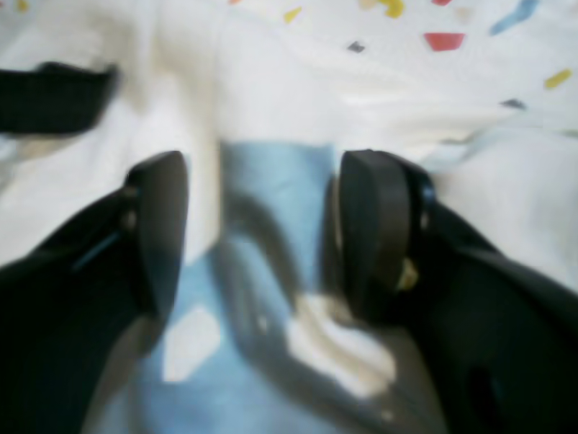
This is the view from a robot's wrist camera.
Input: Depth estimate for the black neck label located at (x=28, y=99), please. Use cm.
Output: That's 15.4 centimetres.
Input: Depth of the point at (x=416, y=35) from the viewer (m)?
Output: Somewhere near 0.139 metres.
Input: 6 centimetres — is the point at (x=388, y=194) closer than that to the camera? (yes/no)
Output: no
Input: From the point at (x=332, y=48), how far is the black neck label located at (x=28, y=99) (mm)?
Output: I get 124 millimetres.
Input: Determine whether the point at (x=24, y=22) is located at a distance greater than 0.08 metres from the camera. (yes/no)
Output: yes
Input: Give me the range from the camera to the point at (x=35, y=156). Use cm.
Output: About 16.3 centimetres from the camera.
